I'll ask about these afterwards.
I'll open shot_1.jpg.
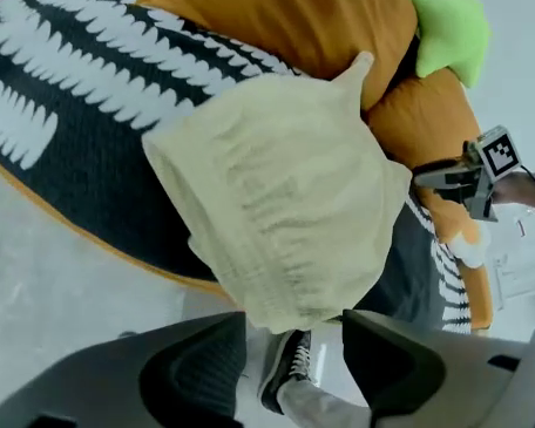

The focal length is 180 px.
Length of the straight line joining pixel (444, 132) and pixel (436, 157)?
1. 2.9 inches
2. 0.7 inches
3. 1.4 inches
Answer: 1. 2.9 inches
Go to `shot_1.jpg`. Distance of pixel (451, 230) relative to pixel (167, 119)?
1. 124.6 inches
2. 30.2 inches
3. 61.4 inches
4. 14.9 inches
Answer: 2. 30.2 inches
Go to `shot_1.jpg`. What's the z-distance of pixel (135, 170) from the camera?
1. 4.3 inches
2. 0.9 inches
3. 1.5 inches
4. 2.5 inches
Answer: 1. 4.3 inches
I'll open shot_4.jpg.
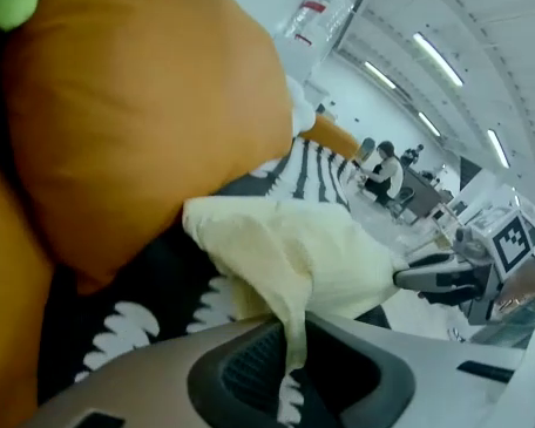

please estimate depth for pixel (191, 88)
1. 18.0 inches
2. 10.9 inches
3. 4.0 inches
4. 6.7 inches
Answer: 4. 6.7 inches
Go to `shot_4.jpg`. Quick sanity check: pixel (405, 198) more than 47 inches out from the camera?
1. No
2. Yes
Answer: 2. Yes
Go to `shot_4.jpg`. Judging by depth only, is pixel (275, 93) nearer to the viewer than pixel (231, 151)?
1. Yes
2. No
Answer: 2. No
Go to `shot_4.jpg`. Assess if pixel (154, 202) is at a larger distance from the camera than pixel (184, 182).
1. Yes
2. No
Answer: 2. No
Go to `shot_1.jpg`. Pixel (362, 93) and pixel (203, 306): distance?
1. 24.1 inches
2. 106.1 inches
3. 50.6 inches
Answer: 1. 24.1 inches
